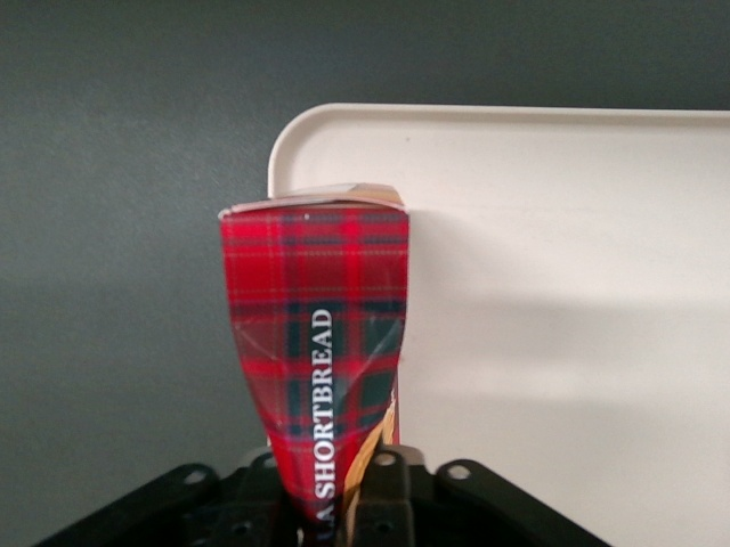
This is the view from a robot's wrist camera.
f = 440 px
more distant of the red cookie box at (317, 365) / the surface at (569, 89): the surface at (569, 89)
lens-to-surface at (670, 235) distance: 9 in
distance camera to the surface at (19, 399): 10 in
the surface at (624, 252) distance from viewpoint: 9 in
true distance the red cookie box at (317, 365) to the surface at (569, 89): 8 in
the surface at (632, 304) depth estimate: 9 in
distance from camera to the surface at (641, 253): 9 in
